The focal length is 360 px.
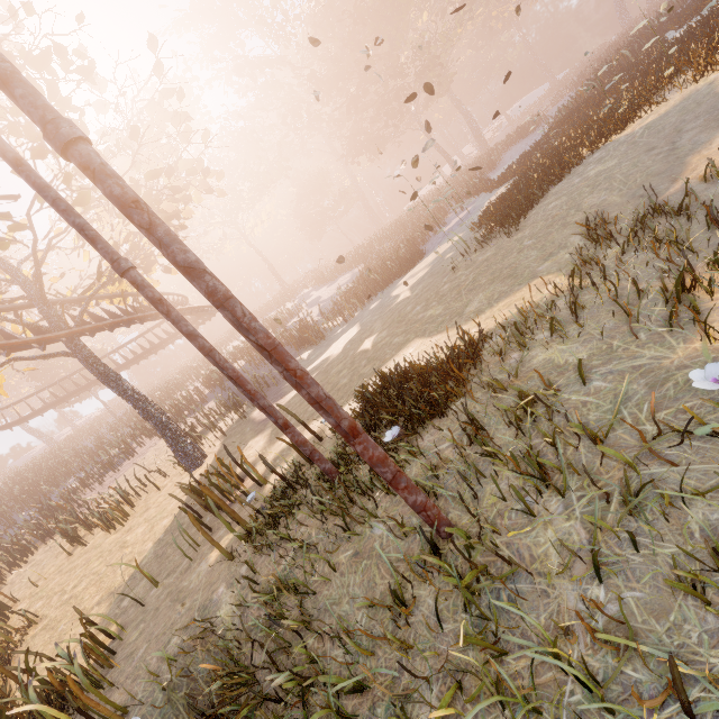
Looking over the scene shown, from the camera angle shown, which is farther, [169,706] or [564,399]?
[169,706]

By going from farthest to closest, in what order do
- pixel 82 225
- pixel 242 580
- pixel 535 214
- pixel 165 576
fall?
1. pixel 535 214
2. pixel 165 576
3. pixel 242 580
4. pixel 82 225

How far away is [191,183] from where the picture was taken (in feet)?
48.1

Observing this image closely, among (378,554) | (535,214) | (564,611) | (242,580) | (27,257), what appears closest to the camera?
(564,611)

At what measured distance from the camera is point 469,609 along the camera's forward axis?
2.29m

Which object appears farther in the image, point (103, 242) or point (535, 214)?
point (535, 214)

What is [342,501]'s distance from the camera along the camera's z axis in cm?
439

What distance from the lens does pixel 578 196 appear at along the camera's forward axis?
802 cm

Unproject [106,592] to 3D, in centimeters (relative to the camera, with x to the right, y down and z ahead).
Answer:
(-663, 610, 941)

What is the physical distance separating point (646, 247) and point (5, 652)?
16.9 m

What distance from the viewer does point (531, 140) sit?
103 feet

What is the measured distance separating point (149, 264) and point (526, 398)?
1899 centimetres

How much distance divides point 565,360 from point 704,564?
2.33 meters

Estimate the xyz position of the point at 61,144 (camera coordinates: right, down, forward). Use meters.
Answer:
(-1.77, -1.28, 2.14)

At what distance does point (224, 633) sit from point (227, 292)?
4.33 metres

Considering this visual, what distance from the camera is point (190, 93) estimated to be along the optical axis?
3928 cm

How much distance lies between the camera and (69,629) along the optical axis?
8.97 meters

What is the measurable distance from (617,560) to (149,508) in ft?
48.1

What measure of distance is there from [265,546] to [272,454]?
4.65m

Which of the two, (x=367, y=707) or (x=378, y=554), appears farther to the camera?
(x=378, y=554)

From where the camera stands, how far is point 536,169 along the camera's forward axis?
470 inches

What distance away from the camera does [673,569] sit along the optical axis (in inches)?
71.2

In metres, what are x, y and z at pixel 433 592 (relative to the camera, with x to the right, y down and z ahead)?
(0.54, 1.71, 2.63)
